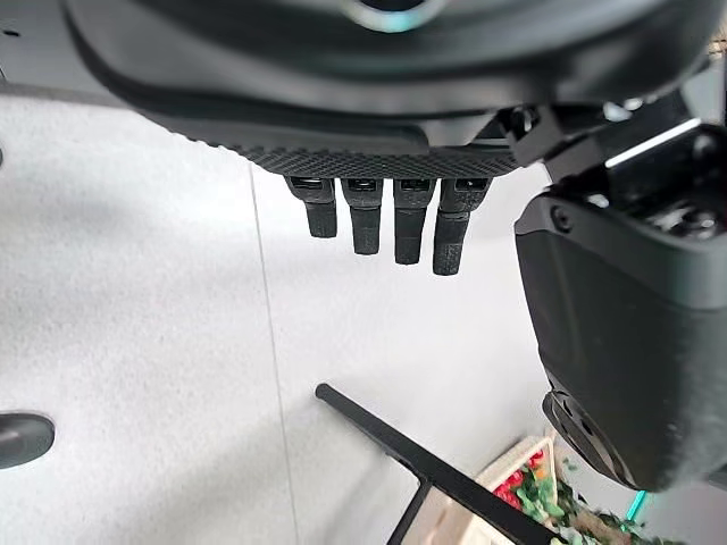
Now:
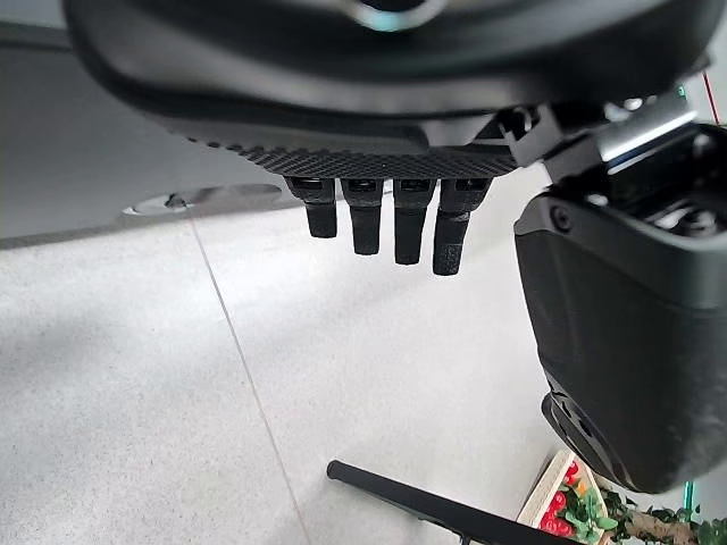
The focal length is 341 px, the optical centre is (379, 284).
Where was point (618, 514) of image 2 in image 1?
[566, 506]
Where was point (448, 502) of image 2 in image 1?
[416, 446]
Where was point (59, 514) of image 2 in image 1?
[72, 361]
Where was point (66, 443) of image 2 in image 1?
[89, 300]
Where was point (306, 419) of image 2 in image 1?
[307, 340]
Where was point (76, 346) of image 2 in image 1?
[113, 214]
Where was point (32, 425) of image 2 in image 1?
[61, 275]
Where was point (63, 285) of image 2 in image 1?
[109, 150]
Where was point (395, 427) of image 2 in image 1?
[386, 371]
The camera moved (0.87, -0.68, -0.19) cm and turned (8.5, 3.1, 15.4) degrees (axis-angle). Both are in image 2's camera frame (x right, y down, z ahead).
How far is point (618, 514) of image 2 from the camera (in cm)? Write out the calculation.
In image 1: (566, 506)
Lens distortion: small
Corrected for the turn = (566, 506) rotated by (-8.5, -3.1, -15.4) degrees = (622, 514)
Shift in x = 622 - 618 = 4 px, too small to triangulate
Estimated depth ~ 109.1 cm
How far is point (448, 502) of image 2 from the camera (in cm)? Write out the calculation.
In image 1: (416, 446)
Lens distortion: small
Corrected for the turn = (416, 446) rotated by (-8.5, -3.1, -15.4) degrees = (452, 496)
Shift in y = 496 - 502 = -6 px, too small to triangulate
Estimated depth ~ 45.9 cm
